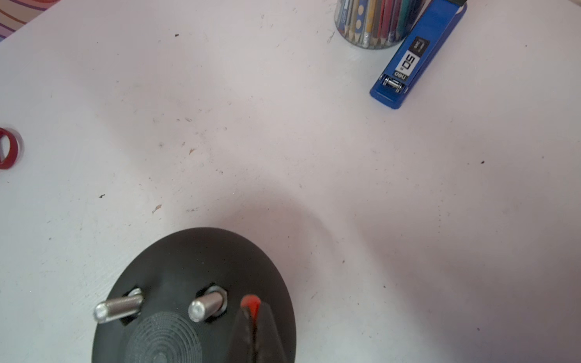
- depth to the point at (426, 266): 10 inches
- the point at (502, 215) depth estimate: 10 inches
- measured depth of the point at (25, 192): 10 inches
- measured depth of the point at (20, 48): 12 inches
